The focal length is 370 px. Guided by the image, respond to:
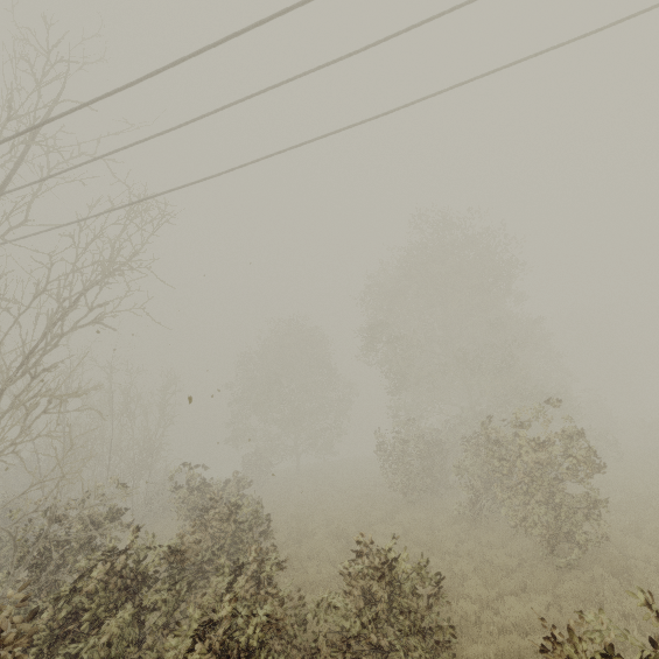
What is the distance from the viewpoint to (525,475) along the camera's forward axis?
10.5m

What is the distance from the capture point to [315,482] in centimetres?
3004

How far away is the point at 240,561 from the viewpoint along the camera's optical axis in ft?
23.7

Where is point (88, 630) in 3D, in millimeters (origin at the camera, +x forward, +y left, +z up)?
(6197, 4006, -4994)

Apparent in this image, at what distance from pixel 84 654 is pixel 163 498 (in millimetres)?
19619

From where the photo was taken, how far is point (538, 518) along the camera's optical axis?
1056 cm

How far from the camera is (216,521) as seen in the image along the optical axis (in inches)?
372

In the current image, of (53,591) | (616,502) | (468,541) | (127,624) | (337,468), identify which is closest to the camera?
(127,624)

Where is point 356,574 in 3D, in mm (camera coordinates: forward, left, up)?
(5927, -423, -3871)

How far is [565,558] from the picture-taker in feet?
30.1

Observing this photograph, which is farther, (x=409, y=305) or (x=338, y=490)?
(x=409, y=305)

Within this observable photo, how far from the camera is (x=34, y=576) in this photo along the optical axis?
7.89m

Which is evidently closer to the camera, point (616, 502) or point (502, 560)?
point (502, 560)

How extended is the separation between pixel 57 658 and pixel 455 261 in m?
23.6

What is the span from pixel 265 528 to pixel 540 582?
6.95 meters

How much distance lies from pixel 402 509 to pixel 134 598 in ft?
44.6

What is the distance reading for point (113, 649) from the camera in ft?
17.5

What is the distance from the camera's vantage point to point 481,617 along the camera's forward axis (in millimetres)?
7958

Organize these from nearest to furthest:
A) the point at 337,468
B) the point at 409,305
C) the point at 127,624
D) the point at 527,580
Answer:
1. the point at 127,624
2. the point at 527,580
3. the point at 409,305
4. the point at 337,468

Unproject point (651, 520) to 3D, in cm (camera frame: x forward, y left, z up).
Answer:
(1211, -1033, -614)

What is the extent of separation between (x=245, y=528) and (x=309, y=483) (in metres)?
21.4

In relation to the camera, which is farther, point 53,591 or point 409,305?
point 409,305

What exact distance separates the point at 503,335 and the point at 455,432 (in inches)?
423
